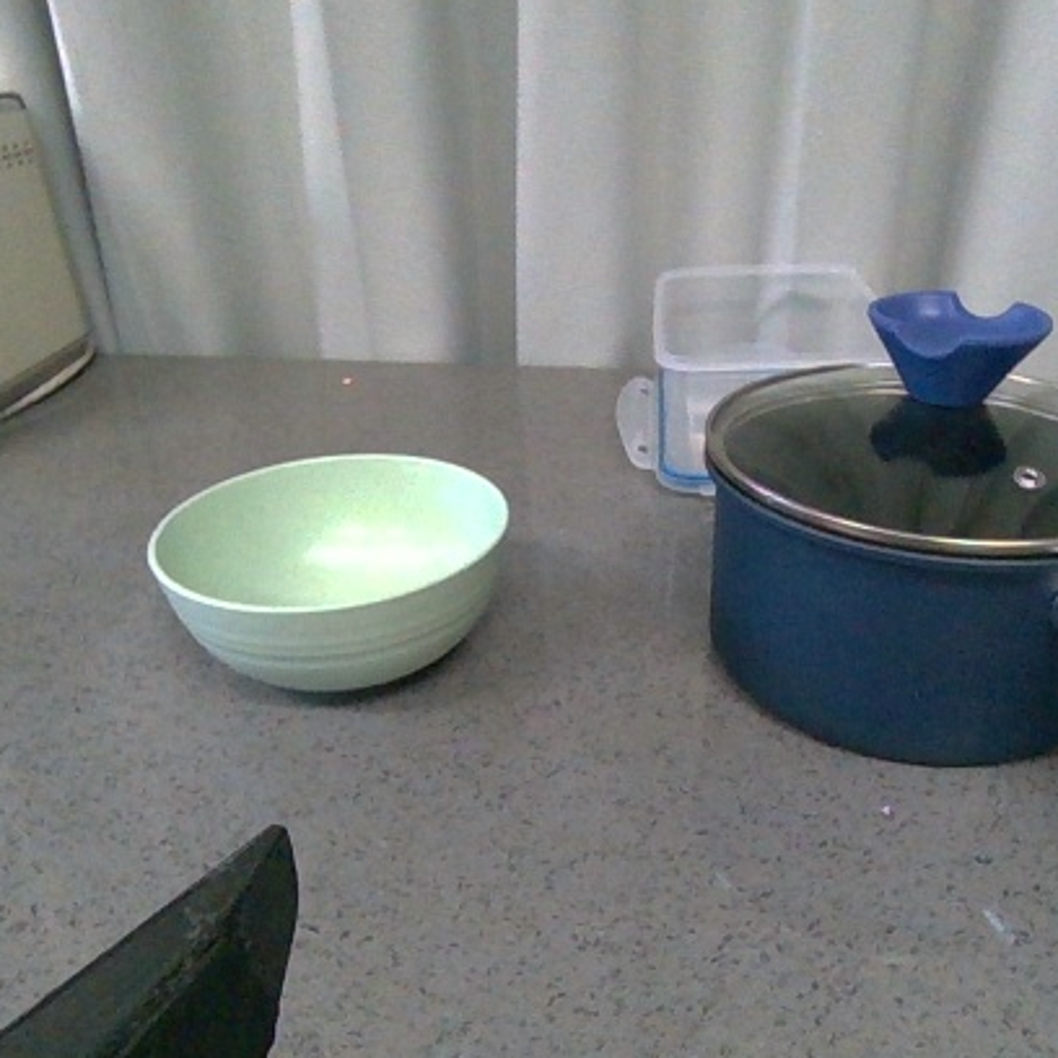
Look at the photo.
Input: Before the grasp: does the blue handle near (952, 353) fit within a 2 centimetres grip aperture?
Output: no
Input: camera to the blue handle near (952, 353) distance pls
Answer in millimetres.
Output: That's 335 millimetres.
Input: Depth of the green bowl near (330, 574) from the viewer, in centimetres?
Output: The camera is 44.1 centimetres from the green bowl near (330, 574).
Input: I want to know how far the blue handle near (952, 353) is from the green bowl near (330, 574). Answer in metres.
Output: That's roughly 0.263 metres.
